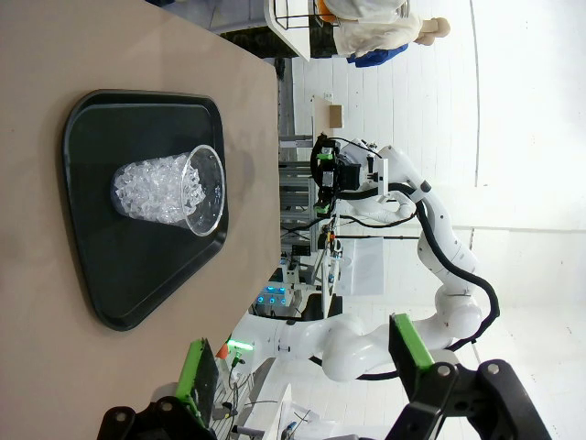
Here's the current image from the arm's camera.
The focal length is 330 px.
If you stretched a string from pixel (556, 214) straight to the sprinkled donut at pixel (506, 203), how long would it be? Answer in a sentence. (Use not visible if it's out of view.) not visible
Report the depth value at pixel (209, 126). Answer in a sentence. Its depth is about 51.1 cm.
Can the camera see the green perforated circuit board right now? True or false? false
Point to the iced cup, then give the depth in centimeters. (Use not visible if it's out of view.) (169, 191), 29.3 cm
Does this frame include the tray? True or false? true
